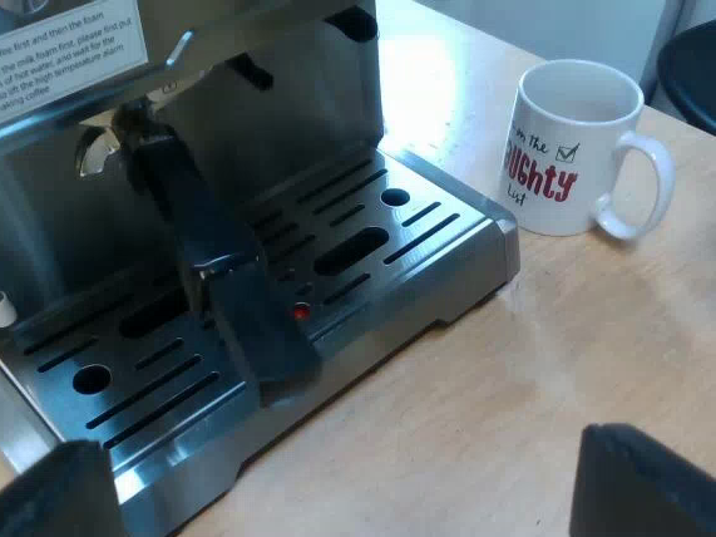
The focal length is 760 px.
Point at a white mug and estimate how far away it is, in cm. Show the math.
Position in the image: (574, 147)
Opposite edges: (583, 230), (595, 61)
Apparent span = sqrt((595 - 583)^2 + (230 - 61)^2) = 169 px
Actual span ≈ 11.6 cm
Distance from the camera = focal length * actual span / apparent span = 760 * 11.6 / 169 = 52.2 cm
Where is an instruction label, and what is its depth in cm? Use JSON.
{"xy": [33, 63], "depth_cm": 22.2}
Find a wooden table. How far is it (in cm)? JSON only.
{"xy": [515, 414], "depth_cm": 44.3}
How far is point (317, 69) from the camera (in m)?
0.459
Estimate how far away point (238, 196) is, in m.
0.473
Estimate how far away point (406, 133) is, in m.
0.635
